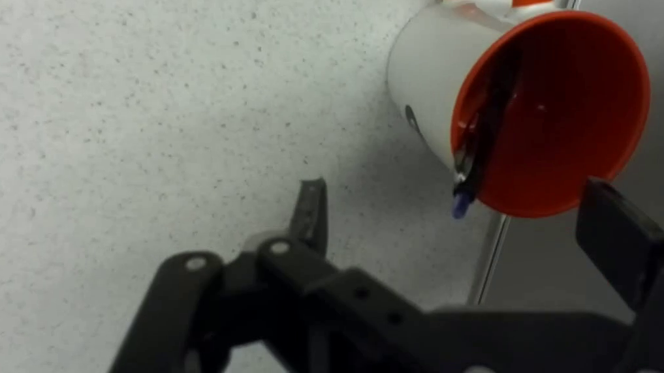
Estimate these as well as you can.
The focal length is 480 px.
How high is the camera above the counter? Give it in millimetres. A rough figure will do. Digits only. 256
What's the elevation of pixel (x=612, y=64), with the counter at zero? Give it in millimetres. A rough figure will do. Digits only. 86
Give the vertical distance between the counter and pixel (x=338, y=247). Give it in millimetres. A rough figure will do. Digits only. 0
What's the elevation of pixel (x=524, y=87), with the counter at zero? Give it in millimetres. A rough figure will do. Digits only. 35
